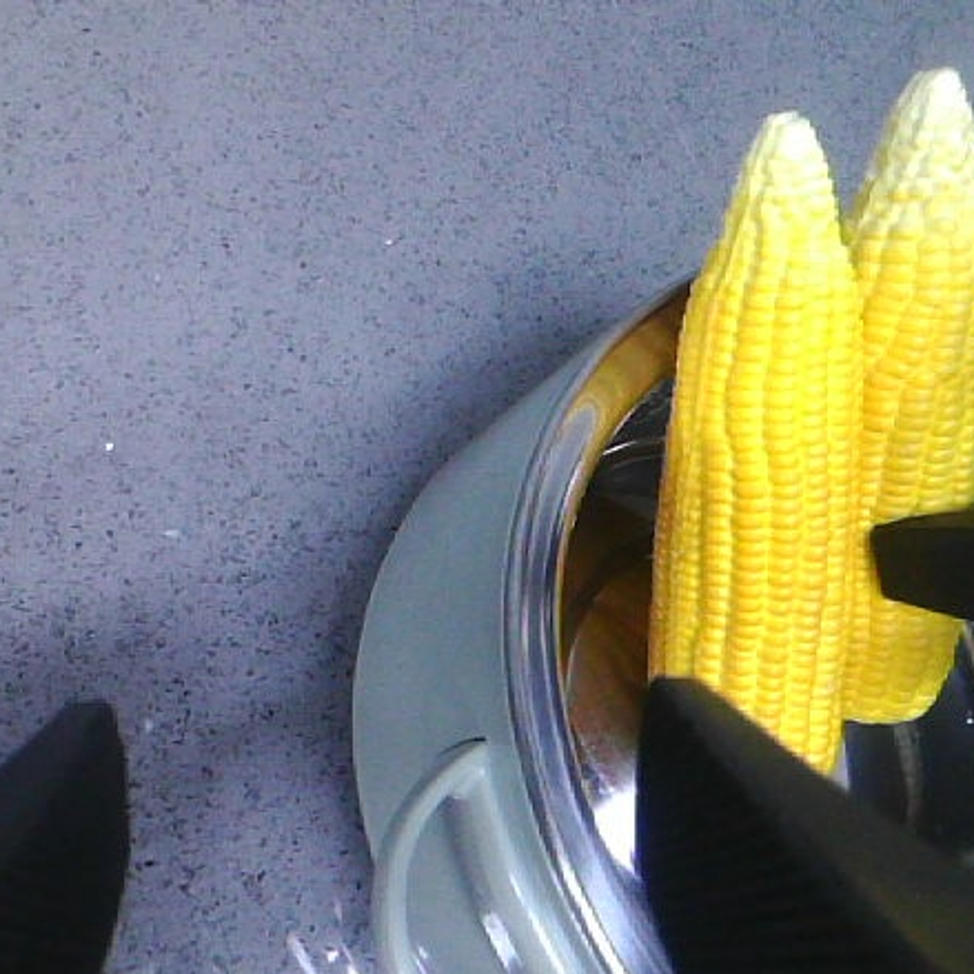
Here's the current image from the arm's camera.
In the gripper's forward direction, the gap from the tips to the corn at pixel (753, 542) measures 140mm.
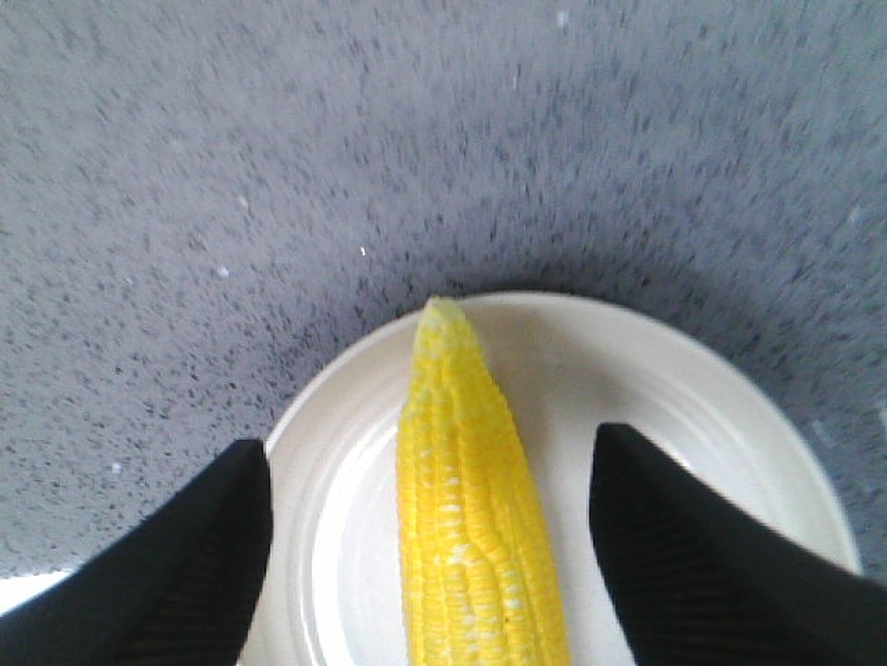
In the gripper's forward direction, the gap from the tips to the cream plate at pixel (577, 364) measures 105mm.
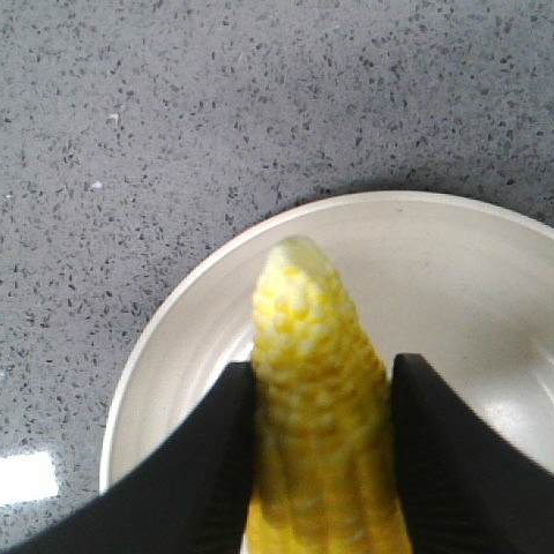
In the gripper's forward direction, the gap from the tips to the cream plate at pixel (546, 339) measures 62mm.
